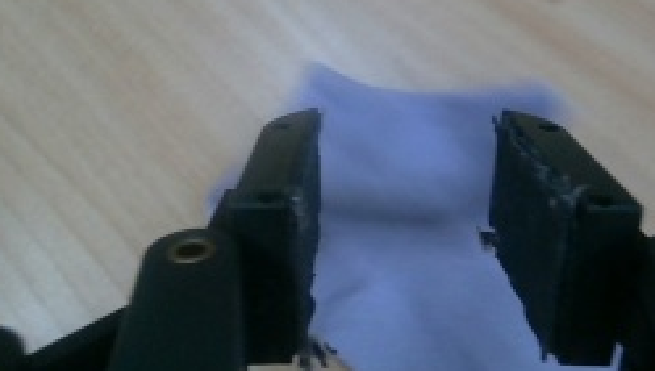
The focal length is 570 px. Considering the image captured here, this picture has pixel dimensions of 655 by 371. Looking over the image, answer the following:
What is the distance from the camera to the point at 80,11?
0.196 meters

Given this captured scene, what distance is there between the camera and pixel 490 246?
16.0 centimetres

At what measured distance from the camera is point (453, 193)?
168 millimetres

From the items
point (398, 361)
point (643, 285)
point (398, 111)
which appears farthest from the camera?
point (398, 111)

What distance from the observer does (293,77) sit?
18.4cm

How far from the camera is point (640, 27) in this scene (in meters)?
0.187

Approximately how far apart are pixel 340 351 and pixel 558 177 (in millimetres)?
92

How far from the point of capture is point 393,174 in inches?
6.71

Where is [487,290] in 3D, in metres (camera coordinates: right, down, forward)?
(0.044, 0.028, 0.157)

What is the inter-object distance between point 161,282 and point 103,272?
104mm

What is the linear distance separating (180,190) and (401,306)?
72 mm

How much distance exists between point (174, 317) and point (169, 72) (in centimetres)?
13.7

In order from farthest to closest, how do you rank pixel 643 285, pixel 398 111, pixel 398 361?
pixel 398 111 → pixel 398 361 → pixel 643 285

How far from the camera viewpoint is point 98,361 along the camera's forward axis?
0.069 metres

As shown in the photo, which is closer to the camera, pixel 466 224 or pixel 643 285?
pixel 643 285

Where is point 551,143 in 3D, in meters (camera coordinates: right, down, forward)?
(0.035, -0.007, 0.087)

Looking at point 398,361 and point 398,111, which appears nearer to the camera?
point 398,361

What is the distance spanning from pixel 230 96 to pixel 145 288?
0.397 feet

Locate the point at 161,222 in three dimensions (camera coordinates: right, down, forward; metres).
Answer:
(-0.047, 0.010, 0.168)

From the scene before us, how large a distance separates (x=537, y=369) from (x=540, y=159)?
0.283 feet

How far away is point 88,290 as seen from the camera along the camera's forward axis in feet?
0.530

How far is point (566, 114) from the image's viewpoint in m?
0.176
